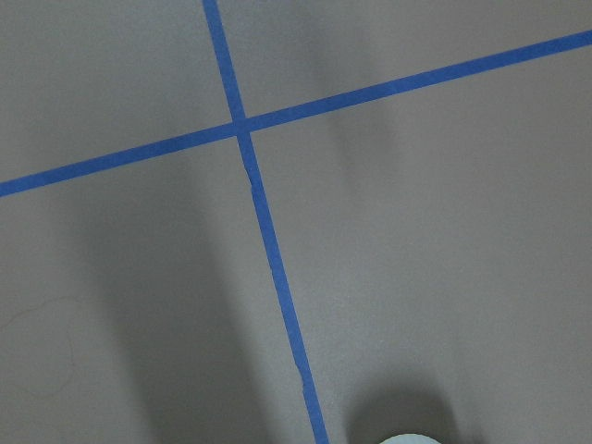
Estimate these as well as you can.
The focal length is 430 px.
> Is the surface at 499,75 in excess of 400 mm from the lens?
No.
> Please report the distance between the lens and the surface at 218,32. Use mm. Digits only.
308
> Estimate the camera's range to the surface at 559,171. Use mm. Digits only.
316
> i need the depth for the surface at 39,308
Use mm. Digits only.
328
